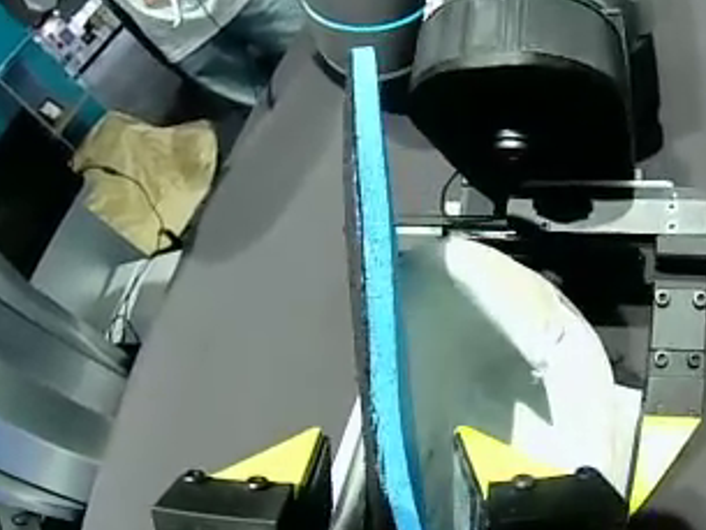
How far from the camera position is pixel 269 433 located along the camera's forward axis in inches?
10.85

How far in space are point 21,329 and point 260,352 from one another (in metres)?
0.502

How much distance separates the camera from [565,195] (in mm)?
157

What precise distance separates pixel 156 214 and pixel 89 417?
1.129m

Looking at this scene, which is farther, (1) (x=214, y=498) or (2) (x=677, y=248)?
(2) (x=677, y=248)

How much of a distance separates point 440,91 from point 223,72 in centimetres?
134.6

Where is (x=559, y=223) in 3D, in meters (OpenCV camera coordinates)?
(0.070, -0.014, 0.157)

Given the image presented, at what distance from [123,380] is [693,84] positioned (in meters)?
0.836

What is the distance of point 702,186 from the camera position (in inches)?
7.90

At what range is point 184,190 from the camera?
67.50 inches

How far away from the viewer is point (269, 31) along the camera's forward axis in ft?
4.048

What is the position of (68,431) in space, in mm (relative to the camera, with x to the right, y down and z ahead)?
(-407, 235, 585)

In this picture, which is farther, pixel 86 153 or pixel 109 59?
pixel 109 59

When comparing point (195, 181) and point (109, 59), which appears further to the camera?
point (109, 59)

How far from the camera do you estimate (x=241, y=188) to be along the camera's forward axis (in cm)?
46.4

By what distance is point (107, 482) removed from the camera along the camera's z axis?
1.117ft

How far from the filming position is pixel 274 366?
30.5 cm

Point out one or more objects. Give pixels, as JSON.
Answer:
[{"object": "insole", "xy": [376, 325]}]
